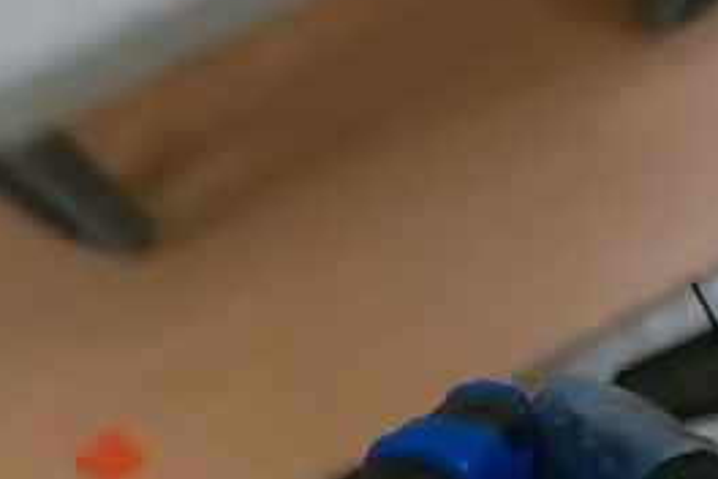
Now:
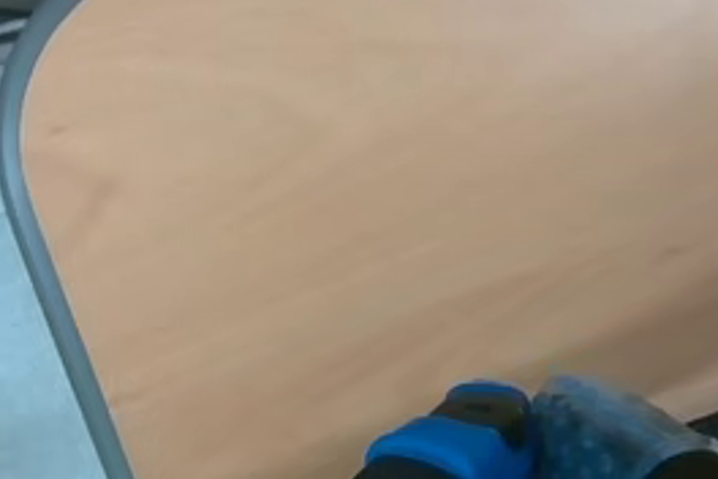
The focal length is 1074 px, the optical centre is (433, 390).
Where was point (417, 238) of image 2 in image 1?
out of view
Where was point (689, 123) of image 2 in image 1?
out of view
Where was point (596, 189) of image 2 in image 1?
out of view
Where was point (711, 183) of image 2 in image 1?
out of view
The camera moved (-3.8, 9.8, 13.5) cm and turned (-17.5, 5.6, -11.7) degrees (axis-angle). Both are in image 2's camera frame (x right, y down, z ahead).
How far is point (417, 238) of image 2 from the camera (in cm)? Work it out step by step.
In image 1: out of view, so can't triangulate
Depth ≈ 29.9 cm
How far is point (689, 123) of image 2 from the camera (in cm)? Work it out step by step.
In image 1: out of view, so can't triangulate
Depth ≈ 30.0 cm
